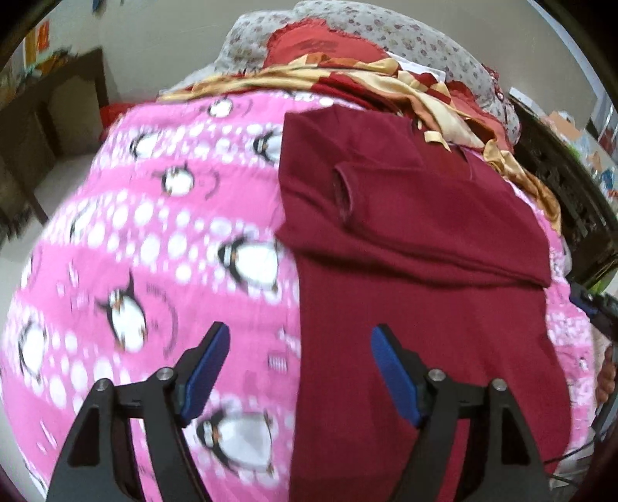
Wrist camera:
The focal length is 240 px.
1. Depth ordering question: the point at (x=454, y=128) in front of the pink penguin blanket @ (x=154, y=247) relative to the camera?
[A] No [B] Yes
[A]
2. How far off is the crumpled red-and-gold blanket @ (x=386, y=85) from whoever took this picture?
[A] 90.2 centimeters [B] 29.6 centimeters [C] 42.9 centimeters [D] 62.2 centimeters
[B]
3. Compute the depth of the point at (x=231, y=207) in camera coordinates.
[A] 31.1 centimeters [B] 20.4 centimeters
[B]
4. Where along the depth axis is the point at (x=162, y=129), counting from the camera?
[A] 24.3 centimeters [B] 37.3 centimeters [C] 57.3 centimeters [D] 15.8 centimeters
[A]
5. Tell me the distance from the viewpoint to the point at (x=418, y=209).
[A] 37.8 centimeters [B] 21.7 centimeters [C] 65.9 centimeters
[B]
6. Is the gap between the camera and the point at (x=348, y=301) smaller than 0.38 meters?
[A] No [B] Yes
[B]
